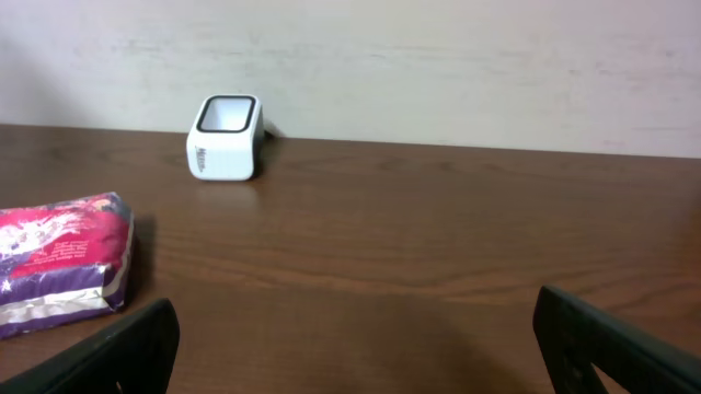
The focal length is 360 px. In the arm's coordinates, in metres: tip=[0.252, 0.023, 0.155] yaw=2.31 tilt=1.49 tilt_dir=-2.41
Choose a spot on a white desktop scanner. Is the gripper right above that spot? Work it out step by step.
White desktop scanner: at (225, 137)
Where the gripper would land: below the image
Gap right in the image ≈ -0.160 m
Gap up in the image ≈ 0.375 m
Image right, in the arm's axes = (cos(yaw), sin(yaw)) = (cos(2.31), sin(2.31)) = (-0.674, 0.739)
Image up, in the arm's axes = (-sin(yaw), cos(yaw)) = (-0.739, -0.674)
Move = gap right × image right + gap up × image up = -0.160 × (-0.674, 0.739) + 0.375 × (-0.739, -0.674) = (-0.169, -0.371) m
Goal = tip + move = (0.252, 0.023) + (-0.169, -0.371) = (0.083, -0.348) m
Length of the move = √((-0.169)² + (-0.371)²) = 0.408 m
Lined up (within 0.02 m)? 0.408 ≥ 0.02, so no
